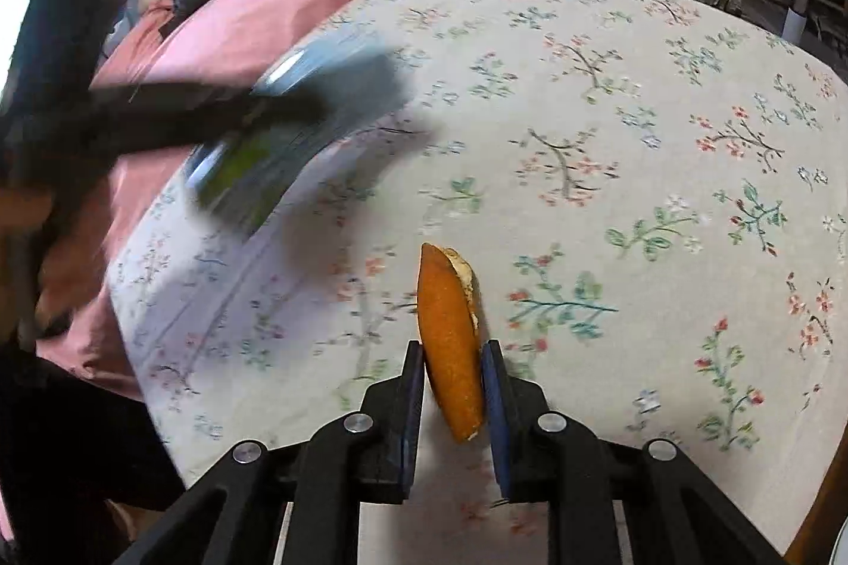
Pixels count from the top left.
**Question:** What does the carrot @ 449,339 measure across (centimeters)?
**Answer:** ~1.8 centimeters.

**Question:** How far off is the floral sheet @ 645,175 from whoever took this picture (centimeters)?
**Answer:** ~15.1 centimeters.

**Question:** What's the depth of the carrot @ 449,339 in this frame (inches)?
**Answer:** ~4.5 inches.

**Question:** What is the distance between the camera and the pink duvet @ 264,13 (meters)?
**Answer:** ~0.318 meters.

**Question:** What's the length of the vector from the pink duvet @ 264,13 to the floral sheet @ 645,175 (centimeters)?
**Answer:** ~42.9 centimeters.

